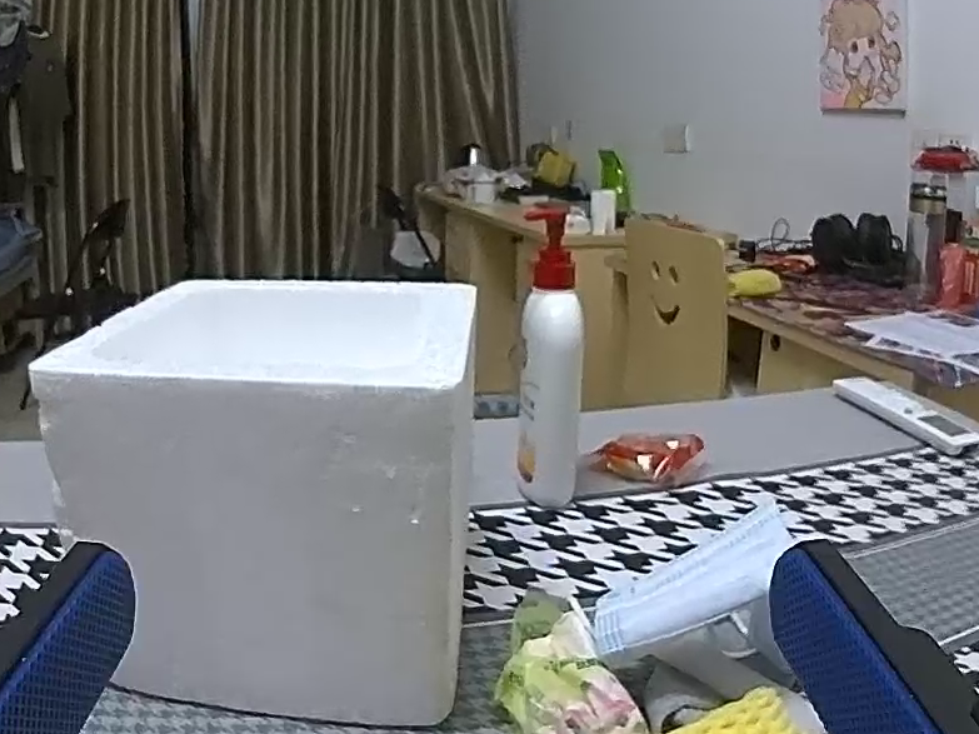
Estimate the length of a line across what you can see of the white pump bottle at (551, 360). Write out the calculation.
Actual span ≈ 20.1 cm
Endpoints: (546, 507), (557, 208)
Apparent span = sqrt((557 - 546)^2 + (507 - 208)^2) = 299 px
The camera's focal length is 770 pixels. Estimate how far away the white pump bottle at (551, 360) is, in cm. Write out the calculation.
Depth = focal length * actual span / apparent span = 770 * 20.1 / 299 = 51.8 cm
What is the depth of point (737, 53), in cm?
204.0
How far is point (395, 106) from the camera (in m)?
3.890
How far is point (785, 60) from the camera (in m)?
1.831
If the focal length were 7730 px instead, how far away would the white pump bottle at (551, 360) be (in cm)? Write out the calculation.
Depth = focal length * actual span / apparent span = 7730 * 20.1 / 299 = 519.6 cm
